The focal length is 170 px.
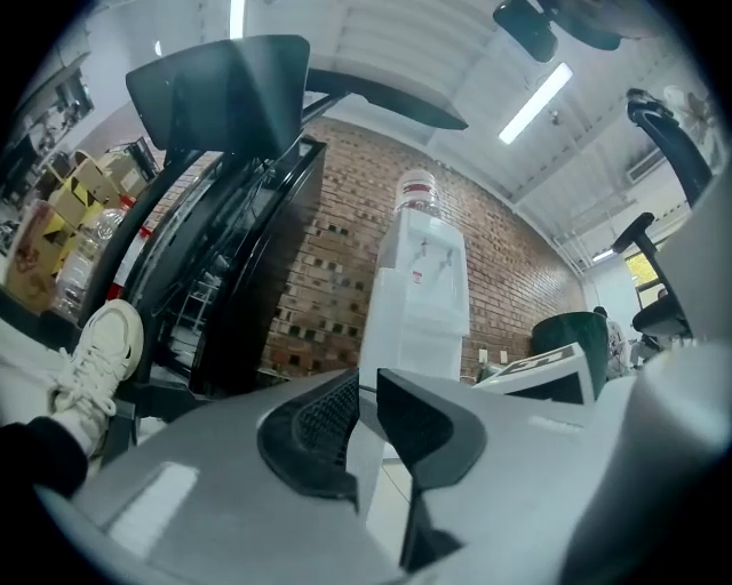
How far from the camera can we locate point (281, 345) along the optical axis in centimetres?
67.6

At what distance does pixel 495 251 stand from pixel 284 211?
1735 millimetres

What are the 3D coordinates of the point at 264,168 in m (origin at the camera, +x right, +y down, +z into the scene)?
(-0.229, -0.270, 0.301)

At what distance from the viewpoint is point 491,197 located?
5.888 ft

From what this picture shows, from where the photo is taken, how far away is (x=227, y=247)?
0.325 metres

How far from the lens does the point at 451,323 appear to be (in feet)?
1.634

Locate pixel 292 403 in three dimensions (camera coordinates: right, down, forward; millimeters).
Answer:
(-34, 50, 64)

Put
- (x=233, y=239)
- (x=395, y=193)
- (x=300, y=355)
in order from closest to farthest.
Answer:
(x=233, y=239), (x=300, y=355), (x=395, y=193)

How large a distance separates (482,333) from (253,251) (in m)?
1.316

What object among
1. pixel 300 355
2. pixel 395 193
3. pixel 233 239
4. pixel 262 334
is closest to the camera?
pixel 233 239

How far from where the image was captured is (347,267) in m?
0.884

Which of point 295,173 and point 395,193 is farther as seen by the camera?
point 395,193

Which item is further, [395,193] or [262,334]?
[395,193]

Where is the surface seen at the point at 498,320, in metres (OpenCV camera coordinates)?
(0.996, 0.232, 1.138)

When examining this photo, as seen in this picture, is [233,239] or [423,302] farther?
[423,302]

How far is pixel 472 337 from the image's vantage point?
1009 mm

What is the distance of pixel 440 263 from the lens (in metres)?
0.605

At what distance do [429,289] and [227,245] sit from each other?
0.582 m

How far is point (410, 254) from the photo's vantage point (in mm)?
576

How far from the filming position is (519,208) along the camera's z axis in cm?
204.9

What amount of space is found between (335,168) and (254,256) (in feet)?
3.573

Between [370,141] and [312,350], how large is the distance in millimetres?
1844

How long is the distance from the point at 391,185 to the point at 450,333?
1.178m
